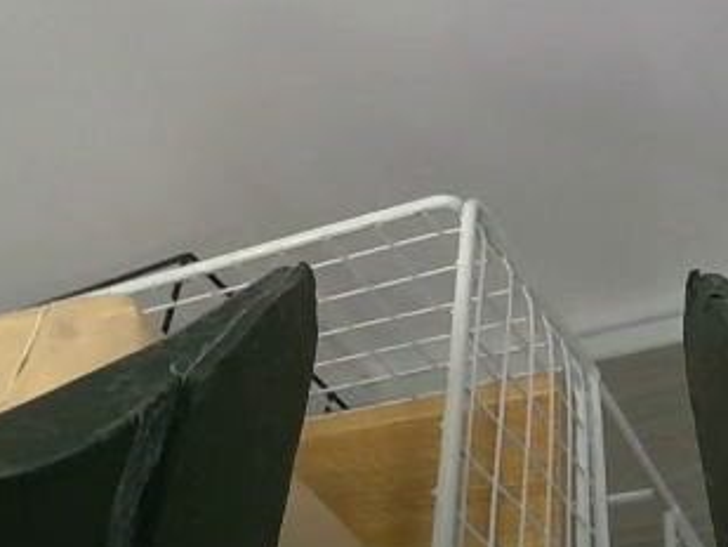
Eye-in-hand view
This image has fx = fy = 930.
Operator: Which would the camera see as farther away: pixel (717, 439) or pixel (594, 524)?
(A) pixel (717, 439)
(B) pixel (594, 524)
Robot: (B)
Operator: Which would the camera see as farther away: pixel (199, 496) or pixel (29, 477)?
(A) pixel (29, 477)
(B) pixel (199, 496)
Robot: (B)
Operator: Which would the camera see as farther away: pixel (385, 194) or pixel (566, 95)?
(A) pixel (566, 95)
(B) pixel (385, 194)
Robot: (B)
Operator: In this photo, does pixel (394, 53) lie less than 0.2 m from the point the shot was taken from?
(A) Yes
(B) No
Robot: (B)
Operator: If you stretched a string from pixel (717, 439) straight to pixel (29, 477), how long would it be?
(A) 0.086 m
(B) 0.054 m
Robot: (A)
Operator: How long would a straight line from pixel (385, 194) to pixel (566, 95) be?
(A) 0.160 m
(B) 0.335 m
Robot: (A)
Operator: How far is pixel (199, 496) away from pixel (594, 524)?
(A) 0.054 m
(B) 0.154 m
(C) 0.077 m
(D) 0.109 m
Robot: (B)
